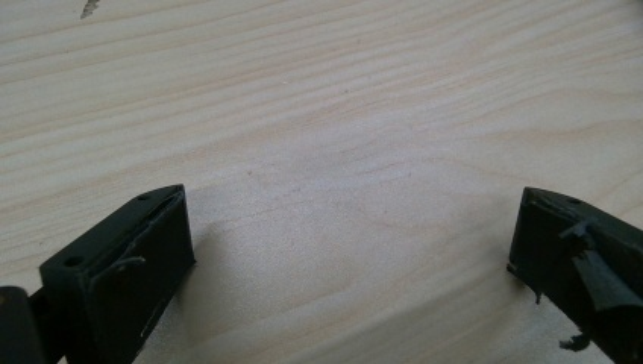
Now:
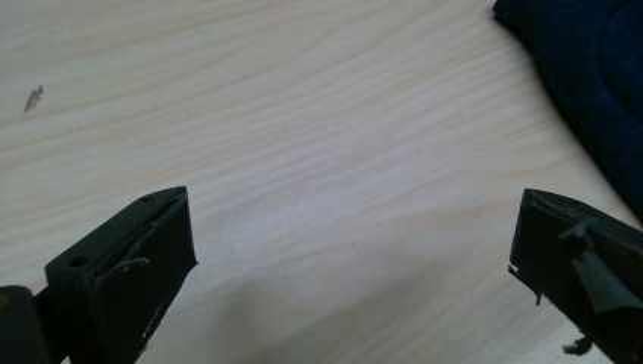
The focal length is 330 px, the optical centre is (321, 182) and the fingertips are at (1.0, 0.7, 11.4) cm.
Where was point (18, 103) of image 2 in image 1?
[75, 10]
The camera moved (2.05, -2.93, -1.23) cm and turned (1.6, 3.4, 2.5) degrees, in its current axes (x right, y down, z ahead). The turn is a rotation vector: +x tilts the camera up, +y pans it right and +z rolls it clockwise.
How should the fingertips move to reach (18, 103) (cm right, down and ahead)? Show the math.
Same point in image 1: (75, 10)
Lens distortion: small
Without the rotation = (75, 10) rotated by (-1.6, -3.4, -2.5) degrees = (39, 25)
Shift in y = 25 - 103 = -78 px
Pixels from centre = 25 - 182 = -157 px
Depth = (focal length * move down - pixels from centre * move ahead) / shift = (330 * (-2.93) - (-157) * (-1.23)) / (-78) = (-966.9 - 193.11) / (-78) = -1160.01 / (-78) = 14.9 cm
Right of the camera = (x - centre x) * depth / focal length = (18 - 321) * 14.9 / 330 = -13.7 cm
Down from the camera = (y - centre y) * depth / focal length = (103 - 182) * 14.9 / 330 = -3.6 cm
From the fingertips = (right, down, depth) - fingertips = (-13.7, -3.6, 14.9) - (1.0, 0.7, 11.4) = (-14.7, -4.3, 3.5) cm
Between the fingers? no
